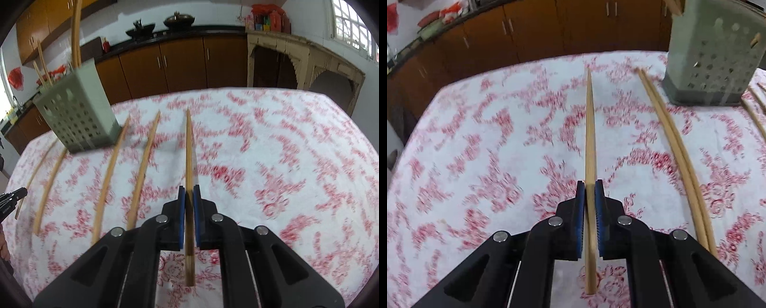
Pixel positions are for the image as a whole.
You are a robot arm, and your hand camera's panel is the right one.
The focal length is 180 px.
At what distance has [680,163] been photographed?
15.0cm

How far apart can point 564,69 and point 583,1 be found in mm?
1093

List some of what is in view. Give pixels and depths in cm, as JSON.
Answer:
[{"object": "grey-green holder", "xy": [715, 51], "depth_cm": 12.3}, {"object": "table", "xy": [489, 133], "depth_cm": 21.1}, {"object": "flowered tablecloth", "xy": [474, 155], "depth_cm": 19.3}]

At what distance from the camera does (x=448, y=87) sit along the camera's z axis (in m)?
0.325

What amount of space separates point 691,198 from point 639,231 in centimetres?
9.2

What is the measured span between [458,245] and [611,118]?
214mm

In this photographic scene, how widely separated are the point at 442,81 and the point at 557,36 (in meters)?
1.132

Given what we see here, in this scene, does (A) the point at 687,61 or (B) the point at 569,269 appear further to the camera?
(A) the point at 687,61

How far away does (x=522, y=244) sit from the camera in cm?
7.3

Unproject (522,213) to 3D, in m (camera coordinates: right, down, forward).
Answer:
(-0.049, 0.053, 0.148)

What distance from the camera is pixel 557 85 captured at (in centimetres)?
24.2

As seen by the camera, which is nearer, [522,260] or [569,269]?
[522,260]

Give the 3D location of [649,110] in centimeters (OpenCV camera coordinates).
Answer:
(8.6, -5.1, 19.5)

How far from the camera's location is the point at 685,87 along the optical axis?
17.4 cm

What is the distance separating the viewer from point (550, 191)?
0.156 m

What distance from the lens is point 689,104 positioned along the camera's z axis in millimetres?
191

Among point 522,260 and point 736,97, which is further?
point 736,97

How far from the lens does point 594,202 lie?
0.402ft
